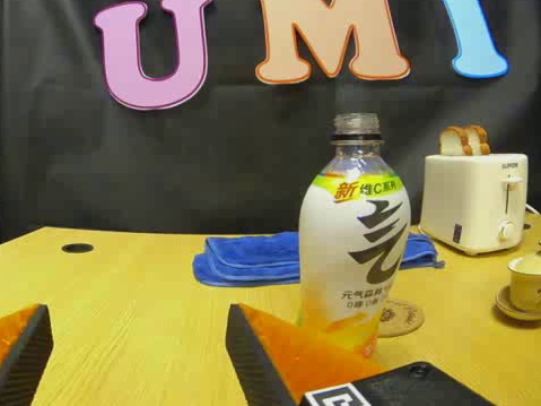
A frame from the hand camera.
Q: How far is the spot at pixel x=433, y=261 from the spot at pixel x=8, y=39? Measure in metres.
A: 1.052
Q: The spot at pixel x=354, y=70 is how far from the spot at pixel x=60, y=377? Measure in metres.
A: 0.823
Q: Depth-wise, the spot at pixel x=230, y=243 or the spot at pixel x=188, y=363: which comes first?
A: spot at pixel x=188, y=363
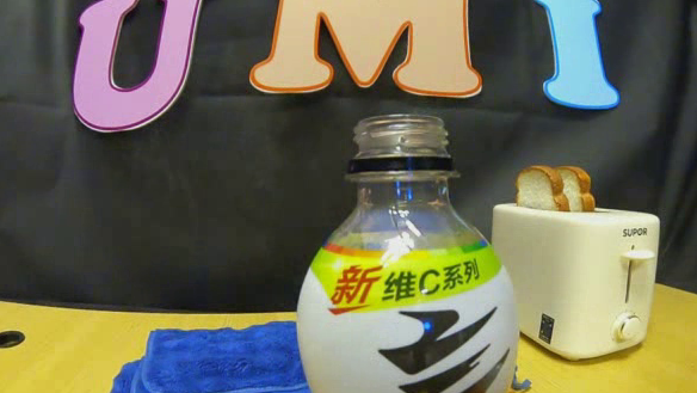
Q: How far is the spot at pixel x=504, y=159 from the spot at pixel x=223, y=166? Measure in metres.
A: 0.486
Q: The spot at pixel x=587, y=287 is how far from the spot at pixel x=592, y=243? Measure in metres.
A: 0.053
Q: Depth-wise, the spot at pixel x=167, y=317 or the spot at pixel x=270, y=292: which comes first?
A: spot at pixel x=167, y=317
